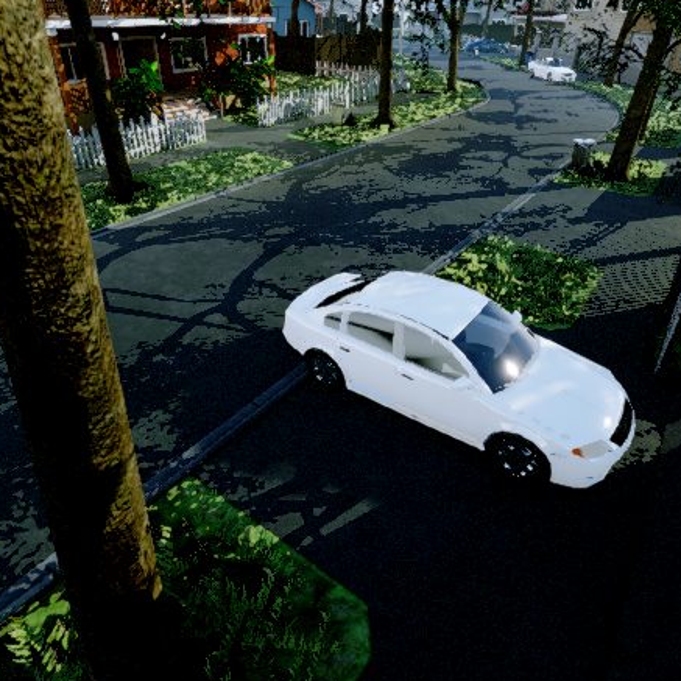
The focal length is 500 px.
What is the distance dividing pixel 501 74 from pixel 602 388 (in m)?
38.1

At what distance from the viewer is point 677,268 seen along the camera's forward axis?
33.1 feet

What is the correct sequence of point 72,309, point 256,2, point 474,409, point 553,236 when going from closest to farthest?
point 72,309 → point 474,409 → point 553,236 → point 256,2

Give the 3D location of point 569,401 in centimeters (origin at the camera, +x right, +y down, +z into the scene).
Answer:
(254, 64, 557)

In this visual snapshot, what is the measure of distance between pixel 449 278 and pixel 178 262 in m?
5.58

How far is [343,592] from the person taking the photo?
4935 mm

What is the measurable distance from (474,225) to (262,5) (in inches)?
611

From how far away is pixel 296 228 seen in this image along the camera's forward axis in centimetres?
1177

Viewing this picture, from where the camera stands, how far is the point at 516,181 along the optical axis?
49.0 feet

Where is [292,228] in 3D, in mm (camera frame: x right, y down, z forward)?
(-1150, -2733, 11761)

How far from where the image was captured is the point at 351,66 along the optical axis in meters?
32.8

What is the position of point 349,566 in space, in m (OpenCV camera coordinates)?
(0.10, 2.13, 5.12)

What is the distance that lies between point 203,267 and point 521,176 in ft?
35.2

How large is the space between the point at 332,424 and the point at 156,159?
42.0ft

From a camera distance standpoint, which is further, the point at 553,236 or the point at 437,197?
the point at 437,197

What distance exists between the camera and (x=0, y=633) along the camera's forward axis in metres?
4.80

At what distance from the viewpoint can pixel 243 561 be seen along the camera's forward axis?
205 inches

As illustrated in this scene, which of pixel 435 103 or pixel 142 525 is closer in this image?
pixel 142 525

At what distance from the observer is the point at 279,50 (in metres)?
31.0

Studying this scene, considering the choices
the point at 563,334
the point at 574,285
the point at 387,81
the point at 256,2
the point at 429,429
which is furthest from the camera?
the point at 256,2

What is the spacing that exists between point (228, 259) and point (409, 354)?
5.53 meters

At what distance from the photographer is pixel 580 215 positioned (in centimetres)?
1249

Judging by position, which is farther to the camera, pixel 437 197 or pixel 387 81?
pixel 387 81
